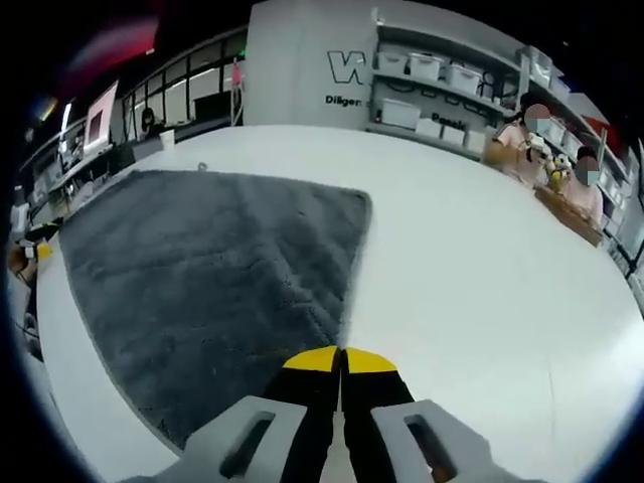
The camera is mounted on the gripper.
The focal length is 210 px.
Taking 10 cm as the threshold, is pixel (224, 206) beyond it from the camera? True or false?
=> true
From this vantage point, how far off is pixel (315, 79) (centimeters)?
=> 199.8 cm
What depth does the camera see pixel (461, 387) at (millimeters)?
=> 100 mm
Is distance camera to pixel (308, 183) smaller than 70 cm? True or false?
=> true
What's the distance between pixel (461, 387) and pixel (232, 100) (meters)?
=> 3.139 m
